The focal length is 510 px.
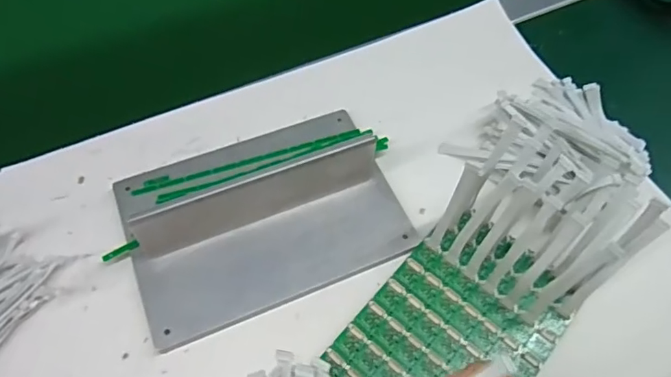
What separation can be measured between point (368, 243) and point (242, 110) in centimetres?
16.2

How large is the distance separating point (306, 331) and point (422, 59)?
27.0 cm

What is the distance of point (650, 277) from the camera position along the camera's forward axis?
409mm

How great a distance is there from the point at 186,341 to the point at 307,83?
0.790 ft

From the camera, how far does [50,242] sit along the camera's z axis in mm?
370

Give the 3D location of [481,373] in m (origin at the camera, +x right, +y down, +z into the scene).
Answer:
(0.076, 0.096, 0.265)

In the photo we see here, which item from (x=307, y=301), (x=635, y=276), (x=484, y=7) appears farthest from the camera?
(x=484, y=7)

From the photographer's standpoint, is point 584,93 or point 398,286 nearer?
point 398,286

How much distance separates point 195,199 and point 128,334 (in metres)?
0.10

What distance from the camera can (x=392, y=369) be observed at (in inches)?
12.87

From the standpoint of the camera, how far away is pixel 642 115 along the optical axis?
609 millimetres

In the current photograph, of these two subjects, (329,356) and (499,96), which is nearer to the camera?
(329,356)

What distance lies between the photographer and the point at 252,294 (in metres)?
0.35

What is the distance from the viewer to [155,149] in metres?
0.42

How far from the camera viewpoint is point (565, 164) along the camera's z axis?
0.33m

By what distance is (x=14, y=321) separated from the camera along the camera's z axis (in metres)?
0.33

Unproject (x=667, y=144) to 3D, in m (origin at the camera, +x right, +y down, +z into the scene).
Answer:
(0.380, -0.050, 0.583)

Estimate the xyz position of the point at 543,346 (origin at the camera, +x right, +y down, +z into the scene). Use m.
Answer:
(0.139, 0.105, 0.339)

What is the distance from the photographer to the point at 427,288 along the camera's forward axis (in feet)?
1.17

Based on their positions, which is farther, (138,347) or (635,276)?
(635,276)

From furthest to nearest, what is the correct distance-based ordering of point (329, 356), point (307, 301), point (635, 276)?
point (635, 276), point (307, 301), point (329, 356)

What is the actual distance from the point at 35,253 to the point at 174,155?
123mm

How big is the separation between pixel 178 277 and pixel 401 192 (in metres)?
0.19
